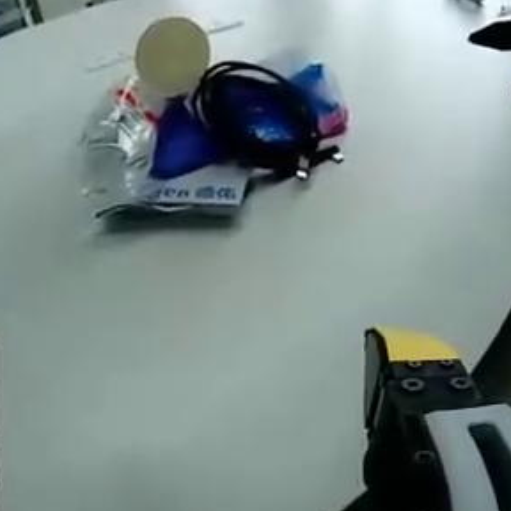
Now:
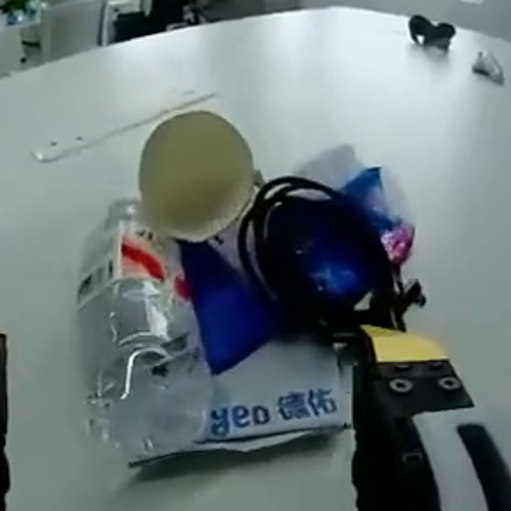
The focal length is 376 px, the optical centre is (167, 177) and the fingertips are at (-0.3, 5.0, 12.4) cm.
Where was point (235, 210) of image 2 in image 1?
[193, 80]
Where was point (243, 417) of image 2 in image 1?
[171, 193]
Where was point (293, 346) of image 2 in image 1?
[222, 166]
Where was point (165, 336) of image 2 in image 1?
[129, 150]
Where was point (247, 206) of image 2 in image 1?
[200, 78]
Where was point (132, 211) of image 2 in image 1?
[132, 82]
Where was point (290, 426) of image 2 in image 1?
[199, 201]
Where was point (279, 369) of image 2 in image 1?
[207, 177]
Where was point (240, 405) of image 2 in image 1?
[171, 187]
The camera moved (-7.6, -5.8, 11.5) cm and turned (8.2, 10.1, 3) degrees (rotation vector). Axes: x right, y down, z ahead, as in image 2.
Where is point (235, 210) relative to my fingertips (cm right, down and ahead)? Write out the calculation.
Same point in image 1: (193, 80)
Lens distortion: small
Without the rotation = (193, 80) rotated by (-8.2, -10.1, -3) degrees = (123, 136)
Disparity in x = 123 - 235 = -112 px
Pixels from centre = 123 - 167 = -44 px
Depth = (focal length × move right - pixels from centre × move ahead) / disparity = (376 × (-7.6) - (-44) × 11.5) / (-112) = (-2857.6 - (-506)) / (-112) = -2351.6 / (-112) = 21.0 cm
Right of the camera = (x - centre x) × depth / focal length = (235 - 167) × 21.0 / 376 = 3.8 cm
Down from the camera = (y - centre y) × depth / focal length = (210 - 177) × 21.0 / 376 = 1.8 cm
Offset = (right, down, depth) - fingertips = (3.8, 1.8, 21.0) - (-0.3, 5.0, 12.4) = (4.1, -3.2, 8.6) cm
Would closing now pinch that exact spot? no
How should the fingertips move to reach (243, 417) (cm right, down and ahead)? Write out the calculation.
Same point in image 1: (171, 193)
Lens distortion: too large to triangulate
Depth ≈ 14.2 cm
Right of the camera ≈ 3.4 cm
Down from the camera ≈ 10.8 cm
Offset = (right, down, depth) - fingertips = (3.4, 10.8, 14.2) - (-0.3, 5.0, 12.4) = (3.7, 5.8, 1.8) cm
Would closing now pinch that exact spot? no
